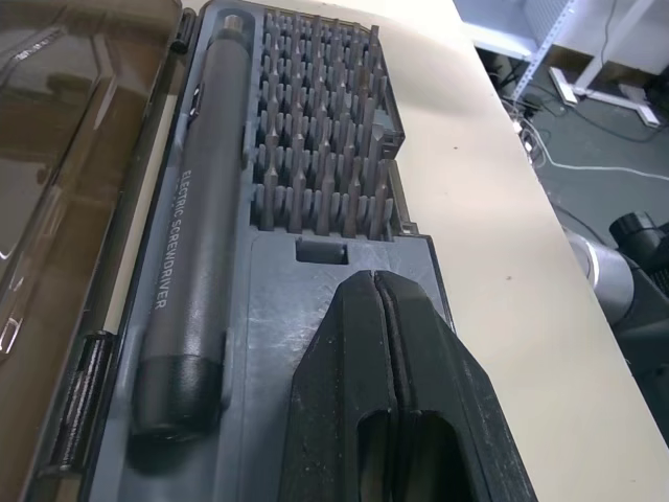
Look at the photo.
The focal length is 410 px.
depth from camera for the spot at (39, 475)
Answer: 74 millimeters
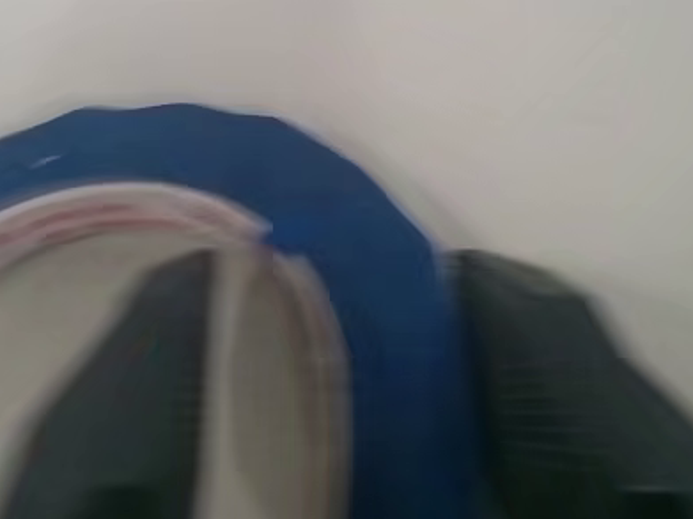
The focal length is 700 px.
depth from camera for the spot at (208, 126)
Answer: 129 millimeters
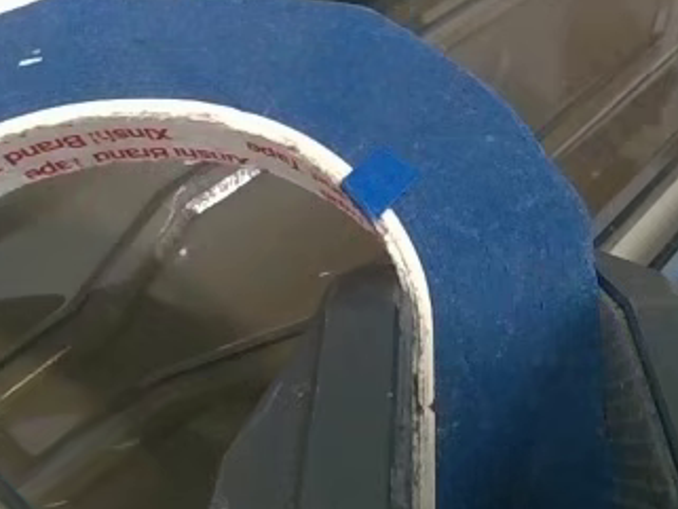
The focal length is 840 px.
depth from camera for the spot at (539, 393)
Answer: 80 millimeters
